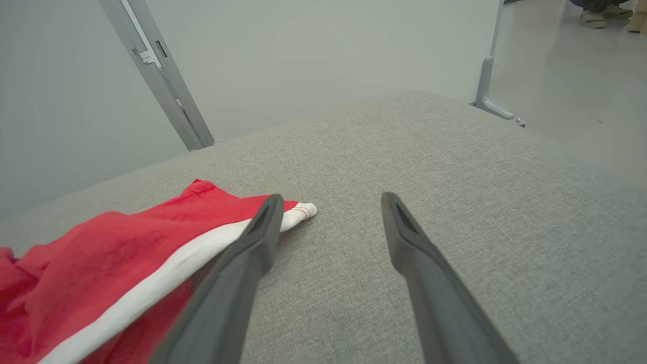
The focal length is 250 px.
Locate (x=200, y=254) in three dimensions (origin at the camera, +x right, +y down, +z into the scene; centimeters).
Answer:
(-7.2, 4.2, 14.3)

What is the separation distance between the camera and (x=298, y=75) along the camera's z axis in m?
0.68

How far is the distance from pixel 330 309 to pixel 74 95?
720 mm

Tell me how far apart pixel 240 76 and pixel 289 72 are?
129mm

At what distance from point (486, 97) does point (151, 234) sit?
114.3 centimetres

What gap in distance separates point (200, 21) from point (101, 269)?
1.933 feet

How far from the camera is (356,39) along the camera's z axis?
67.7 centimetres

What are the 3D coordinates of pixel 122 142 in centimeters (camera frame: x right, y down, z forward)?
(-50.6, -9.8, 60.7)

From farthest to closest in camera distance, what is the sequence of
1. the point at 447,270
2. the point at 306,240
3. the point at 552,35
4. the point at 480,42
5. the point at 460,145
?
1. the point at 552,35
2. the point at 480,42
3. the point at 460,145
4. the point at 306,240
5. the point at 447,270

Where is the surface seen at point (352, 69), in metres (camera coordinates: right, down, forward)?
(0.079, -0.326, 0.717)

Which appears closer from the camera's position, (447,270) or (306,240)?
(447,270)

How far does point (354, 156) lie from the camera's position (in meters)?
0.29

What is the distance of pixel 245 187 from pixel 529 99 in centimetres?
135.8

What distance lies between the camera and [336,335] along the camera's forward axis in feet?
0.50

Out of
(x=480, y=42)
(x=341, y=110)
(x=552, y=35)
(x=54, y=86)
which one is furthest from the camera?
(x=552, y=35)

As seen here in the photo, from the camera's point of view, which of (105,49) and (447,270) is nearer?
(447,270)

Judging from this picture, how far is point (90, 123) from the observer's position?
0.56m

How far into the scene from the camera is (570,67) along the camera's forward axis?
1.30 metres

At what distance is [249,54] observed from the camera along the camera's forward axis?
23.97 inches

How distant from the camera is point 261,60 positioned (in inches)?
24.63

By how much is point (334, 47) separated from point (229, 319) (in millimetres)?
728

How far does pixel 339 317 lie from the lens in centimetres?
15.9

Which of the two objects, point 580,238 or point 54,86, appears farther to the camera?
point 54,86
